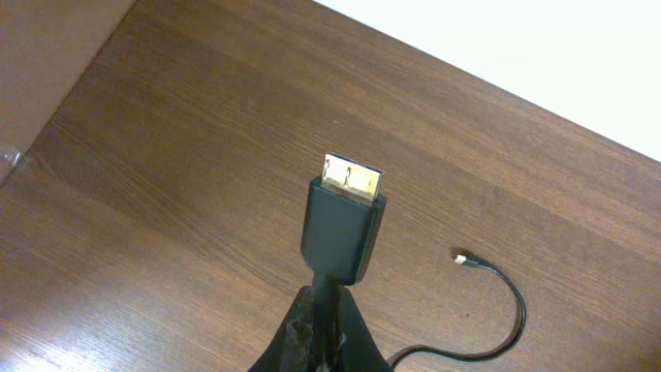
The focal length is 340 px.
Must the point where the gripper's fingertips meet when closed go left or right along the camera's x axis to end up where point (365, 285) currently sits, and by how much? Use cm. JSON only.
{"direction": "right", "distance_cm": 4.6}

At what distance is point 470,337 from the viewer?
1.453 ft

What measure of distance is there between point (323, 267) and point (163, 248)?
438 millimetres

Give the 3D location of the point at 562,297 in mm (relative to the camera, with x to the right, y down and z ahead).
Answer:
(318, 152, 457)

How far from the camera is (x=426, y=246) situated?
1.528 feet

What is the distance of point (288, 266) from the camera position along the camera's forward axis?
17.89 inches

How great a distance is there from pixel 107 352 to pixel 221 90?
38.6cm

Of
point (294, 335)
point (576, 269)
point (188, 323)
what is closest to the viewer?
point (294, 335)

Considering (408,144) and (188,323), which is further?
(408,144)

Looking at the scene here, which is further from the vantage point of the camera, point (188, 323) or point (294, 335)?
point (188, 323)

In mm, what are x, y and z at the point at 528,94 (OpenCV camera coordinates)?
(301, -141, 508)

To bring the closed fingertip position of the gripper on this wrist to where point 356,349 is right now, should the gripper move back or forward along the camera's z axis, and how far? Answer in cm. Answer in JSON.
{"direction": "back", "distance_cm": 3.3}

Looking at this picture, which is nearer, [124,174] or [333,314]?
[333,314]

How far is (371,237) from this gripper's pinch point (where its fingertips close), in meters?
0.03

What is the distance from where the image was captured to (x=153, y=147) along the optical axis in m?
0.48

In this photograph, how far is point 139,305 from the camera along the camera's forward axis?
1.438 feet

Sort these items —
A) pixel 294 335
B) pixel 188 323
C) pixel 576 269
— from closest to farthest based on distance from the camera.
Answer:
pixel 294 335
pixel 188 323
pixel 576 269

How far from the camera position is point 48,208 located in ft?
1.51

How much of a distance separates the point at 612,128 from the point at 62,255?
798 millimetres

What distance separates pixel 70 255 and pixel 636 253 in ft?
2.58

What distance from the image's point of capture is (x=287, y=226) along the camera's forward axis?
0.47 meters

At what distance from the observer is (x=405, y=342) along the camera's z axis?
43.9cm

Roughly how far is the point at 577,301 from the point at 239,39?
624 mm

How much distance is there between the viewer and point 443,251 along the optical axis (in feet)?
1.52

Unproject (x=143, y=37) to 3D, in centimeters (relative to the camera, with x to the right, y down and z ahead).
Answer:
(-29.4, -23.3, 51.8)

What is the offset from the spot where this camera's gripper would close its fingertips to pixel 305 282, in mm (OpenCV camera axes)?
(-34, 95, 356)

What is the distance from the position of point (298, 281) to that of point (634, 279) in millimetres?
469
